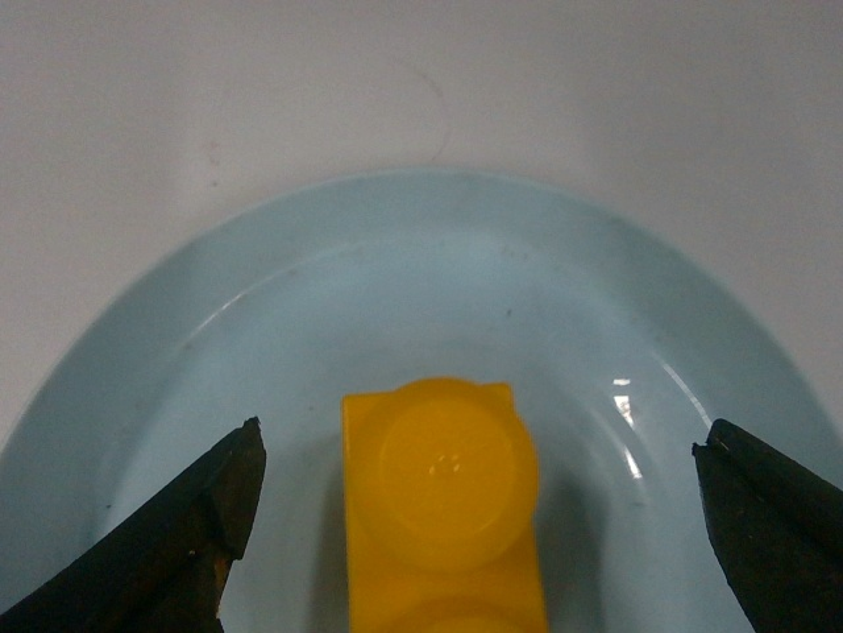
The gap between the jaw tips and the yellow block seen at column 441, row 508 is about 2.7 centimeters.
